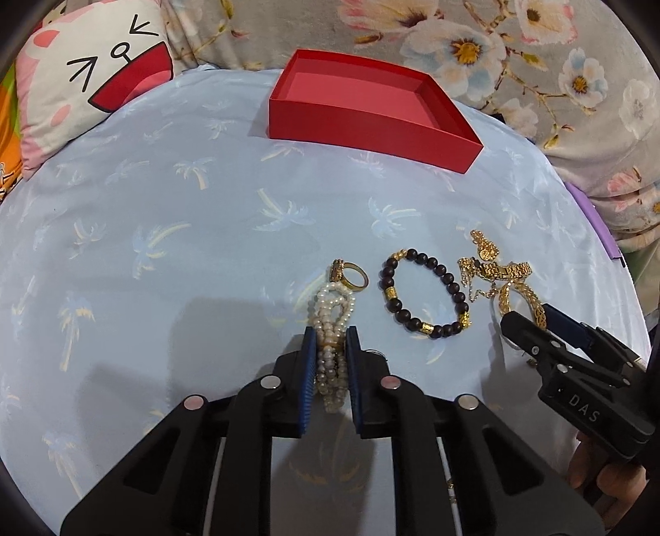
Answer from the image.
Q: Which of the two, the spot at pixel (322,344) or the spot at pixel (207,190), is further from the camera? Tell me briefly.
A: The spot at pixel (207,190), I'd say.
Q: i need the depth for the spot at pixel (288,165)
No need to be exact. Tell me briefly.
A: 0.21 metres, roughly.
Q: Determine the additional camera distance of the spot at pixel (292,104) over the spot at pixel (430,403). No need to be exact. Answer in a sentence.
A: The gap is 0.13 metres.
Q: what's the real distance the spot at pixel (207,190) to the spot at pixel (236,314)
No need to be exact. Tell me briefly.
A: Roughly 0.11 metres in a straight line.
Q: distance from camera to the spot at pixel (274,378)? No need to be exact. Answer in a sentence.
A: That's 0.08 metres.
